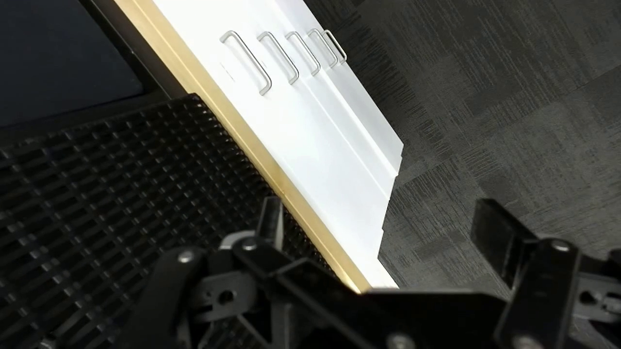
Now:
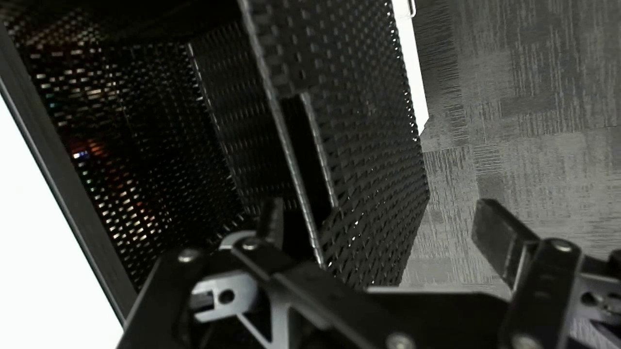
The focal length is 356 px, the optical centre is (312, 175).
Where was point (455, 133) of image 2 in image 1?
[437, 148]
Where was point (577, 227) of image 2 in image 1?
[602, 194]
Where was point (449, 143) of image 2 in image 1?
[436, 159]
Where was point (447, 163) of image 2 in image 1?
[442, 180]
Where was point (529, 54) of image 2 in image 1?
[471, 49]
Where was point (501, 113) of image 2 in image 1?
[471, 112]
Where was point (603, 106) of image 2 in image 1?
[566, 69]
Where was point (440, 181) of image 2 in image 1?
[444, 199]
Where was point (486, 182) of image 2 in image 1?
[490, 183]
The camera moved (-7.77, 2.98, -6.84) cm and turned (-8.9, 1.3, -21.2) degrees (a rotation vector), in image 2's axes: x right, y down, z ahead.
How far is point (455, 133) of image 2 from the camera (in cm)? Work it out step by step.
Match in image 1: (437, 148)
Lens distortion: small
Without the rotation = (437, 148) rotated by (8.9, -1.3, 21.2) degrees = (441, 139)
Disparity in x = 441 - 455 = -14 px
Pixels from centre = 441 - 312 = 129 px
Depth = (focal length * move right - pixels from centre * move ahead) / disparity = (356 * (-7.77) - 129 * (-6.84)) / (-14) = (-2766.12 - (-882.36)) / (-14) = -1883.76 / (-14) = 134.6 cm
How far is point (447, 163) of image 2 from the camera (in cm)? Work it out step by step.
Match in image 1: (442, 180)
Lens distortion: small
Without the rotation = (442, 180) rotated by (8.9, -1.3, 21.2) degrees = (433, 171)
Disparity in x = 433 - 447 = -14 px
Pixels from centre = 433 - 312 = 121 px
Depth = (focal length * move right - pixels from centre * move ahead) / disparity = (356 * (-7.77) - 121 * (-6.84)) / (-14) = (-2766.12 - (-827.64)) / (-14) = -1938.48 / (-14) = 138.5 cm
